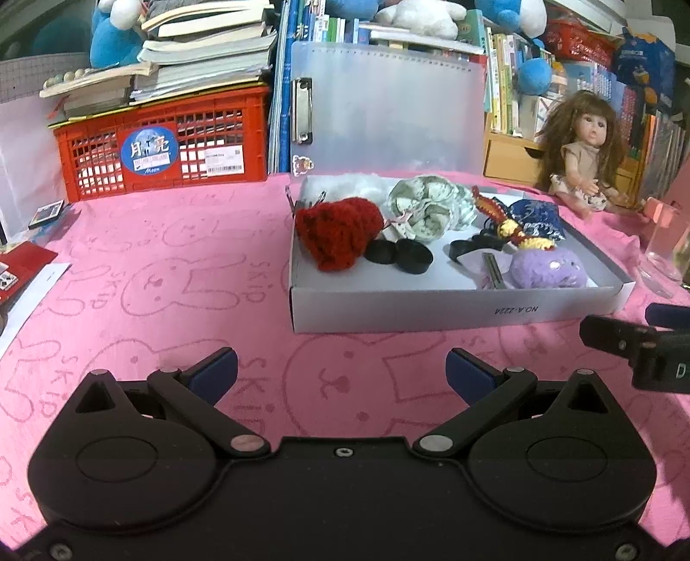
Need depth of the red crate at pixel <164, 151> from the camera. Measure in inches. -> around 16.5 in
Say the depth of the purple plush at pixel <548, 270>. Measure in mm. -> around 216 mm
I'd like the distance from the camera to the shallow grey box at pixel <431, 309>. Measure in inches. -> around 7.6 in
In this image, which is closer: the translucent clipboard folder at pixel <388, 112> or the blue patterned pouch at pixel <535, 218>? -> the blue patterned pouch
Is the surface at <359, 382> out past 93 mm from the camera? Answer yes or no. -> yes
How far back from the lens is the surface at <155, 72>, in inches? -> around 13.4 in
